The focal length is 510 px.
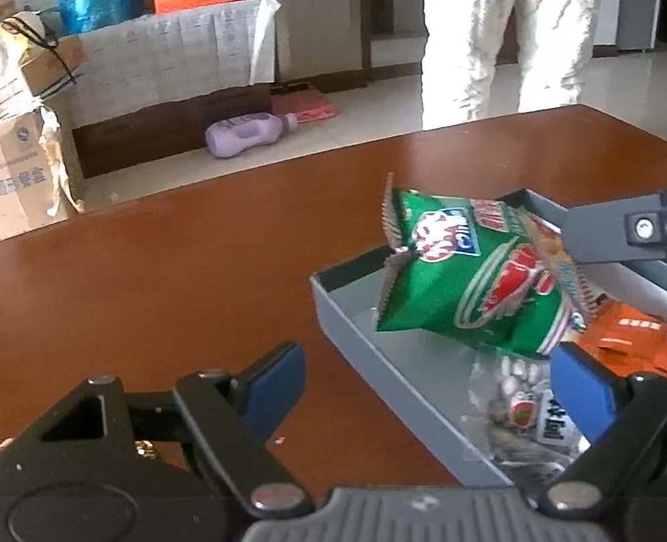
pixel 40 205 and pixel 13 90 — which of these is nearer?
pixel 13 90

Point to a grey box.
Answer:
(347, 319)

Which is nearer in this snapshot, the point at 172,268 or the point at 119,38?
the point at 172,268

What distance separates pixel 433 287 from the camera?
0.23 m

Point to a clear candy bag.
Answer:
[522,407]

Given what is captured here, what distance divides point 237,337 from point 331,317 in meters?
0.07

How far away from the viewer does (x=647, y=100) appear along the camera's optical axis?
2.01 meters

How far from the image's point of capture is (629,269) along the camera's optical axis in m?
0.28

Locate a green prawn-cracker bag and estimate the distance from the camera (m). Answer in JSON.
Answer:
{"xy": [468, 285], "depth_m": 0.229}

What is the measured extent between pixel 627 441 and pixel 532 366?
16.1 cm

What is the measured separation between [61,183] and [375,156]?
1.10 metres

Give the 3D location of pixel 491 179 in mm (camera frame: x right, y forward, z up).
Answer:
(146, 442, 85)

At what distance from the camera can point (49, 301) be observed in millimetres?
351

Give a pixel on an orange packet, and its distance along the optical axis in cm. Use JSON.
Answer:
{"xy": [651, 346], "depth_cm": 20.5}

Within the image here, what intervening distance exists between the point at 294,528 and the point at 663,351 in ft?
0.70

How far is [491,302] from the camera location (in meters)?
0.23

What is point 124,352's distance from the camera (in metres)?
0.30

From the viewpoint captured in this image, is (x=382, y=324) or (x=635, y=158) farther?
(x=635, y=158)

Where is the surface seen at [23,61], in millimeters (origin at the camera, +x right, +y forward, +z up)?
(-898, 1104, 536)

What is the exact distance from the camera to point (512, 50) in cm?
249.8

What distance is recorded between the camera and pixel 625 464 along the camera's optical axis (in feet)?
0.20
